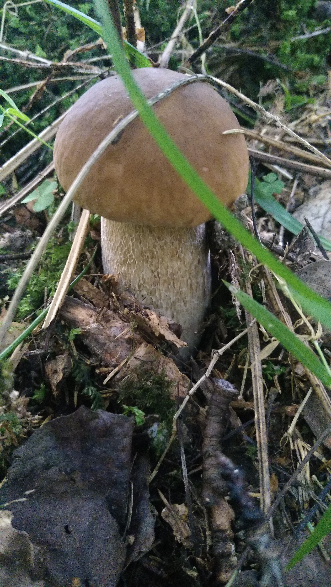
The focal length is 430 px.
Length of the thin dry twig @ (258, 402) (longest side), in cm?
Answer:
9.0
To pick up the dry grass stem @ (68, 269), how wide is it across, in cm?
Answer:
0.4
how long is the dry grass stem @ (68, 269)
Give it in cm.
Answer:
5.0
